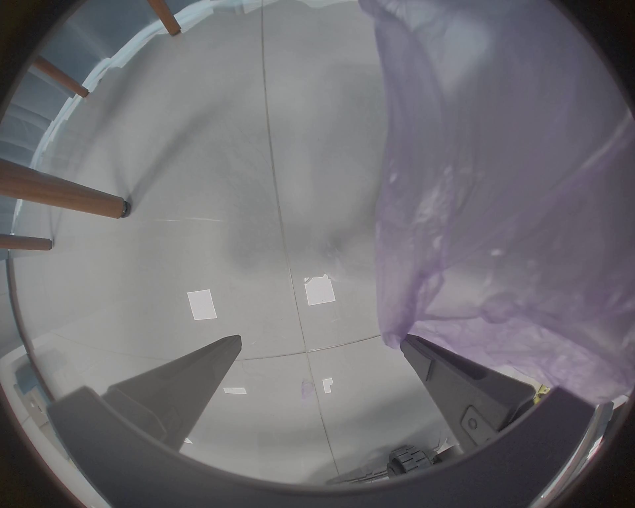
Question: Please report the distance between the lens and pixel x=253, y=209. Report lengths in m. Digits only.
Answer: 0.168

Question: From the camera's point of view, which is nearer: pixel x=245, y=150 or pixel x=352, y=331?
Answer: pixel x=245, y=150

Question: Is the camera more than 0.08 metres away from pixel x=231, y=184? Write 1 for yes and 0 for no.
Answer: 1

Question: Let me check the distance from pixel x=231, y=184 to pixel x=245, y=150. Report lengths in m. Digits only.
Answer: 0.041

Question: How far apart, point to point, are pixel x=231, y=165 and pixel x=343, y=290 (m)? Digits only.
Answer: 0.184

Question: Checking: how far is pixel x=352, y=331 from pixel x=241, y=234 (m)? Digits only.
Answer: 0.167

